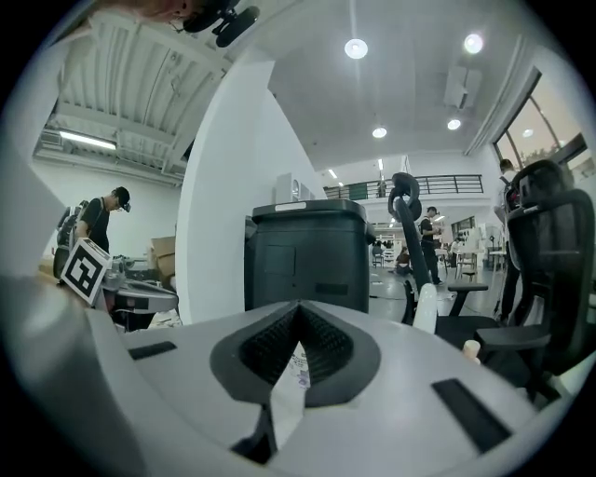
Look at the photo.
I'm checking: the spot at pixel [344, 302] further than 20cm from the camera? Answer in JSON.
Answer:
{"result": true}
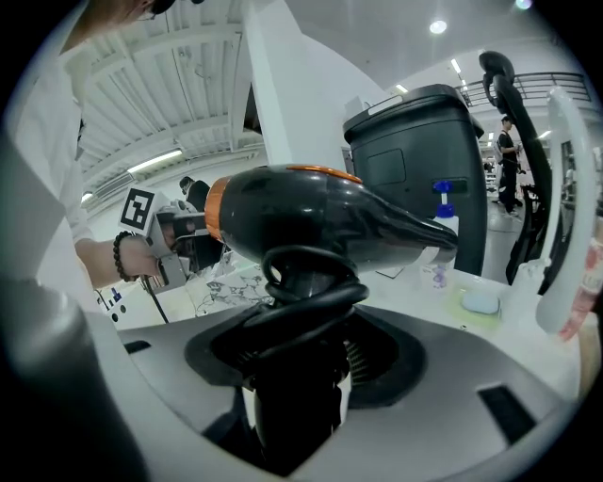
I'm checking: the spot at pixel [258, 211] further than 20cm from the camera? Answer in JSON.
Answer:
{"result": false}
